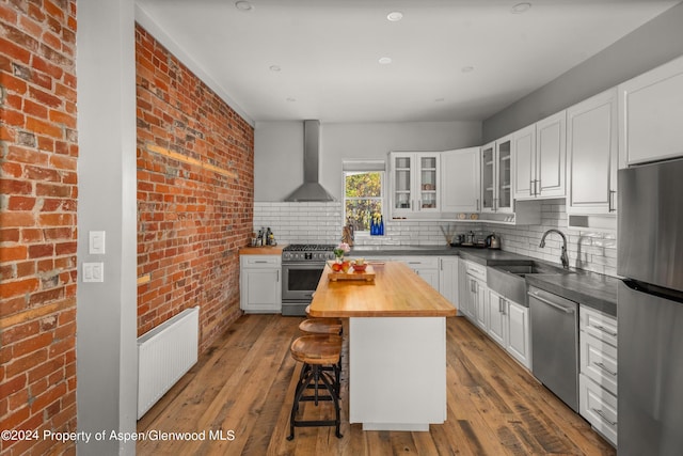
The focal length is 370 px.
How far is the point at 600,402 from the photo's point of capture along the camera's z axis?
232cm

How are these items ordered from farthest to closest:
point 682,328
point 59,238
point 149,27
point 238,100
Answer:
point 238,100 > point 149,27 > point 59,238 > point 682,328

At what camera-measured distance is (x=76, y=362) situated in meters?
2.05

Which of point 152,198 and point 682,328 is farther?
point 152,198

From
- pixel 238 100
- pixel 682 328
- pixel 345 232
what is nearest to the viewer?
pixel 682 328

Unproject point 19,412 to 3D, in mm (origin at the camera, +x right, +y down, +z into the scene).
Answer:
(-1493, 857, 1714)

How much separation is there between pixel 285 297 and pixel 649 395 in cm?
398

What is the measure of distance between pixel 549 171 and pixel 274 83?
2923 mm

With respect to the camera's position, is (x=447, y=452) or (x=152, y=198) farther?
(x=152, y=198)

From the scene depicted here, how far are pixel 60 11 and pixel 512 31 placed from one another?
298cm

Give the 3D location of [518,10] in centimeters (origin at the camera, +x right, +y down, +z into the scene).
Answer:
(123, -151, 257)

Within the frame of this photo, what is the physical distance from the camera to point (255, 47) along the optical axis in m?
3.16

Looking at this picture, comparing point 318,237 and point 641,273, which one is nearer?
point 641,273

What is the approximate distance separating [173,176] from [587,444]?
351 centimetres

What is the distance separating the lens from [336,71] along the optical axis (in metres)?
3.67

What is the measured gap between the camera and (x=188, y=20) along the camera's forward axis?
272cm

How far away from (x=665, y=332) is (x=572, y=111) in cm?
197

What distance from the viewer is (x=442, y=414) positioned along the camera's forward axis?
2.36m

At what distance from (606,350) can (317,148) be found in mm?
4361

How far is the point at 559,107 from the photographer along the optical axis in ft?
12.3

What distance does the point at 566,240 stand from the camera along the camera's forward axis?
143 inches

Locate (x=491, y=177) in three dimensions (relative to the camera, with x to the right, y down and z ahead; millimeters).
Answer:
(1936, -648, 4770)

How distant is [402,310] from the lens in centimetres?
212
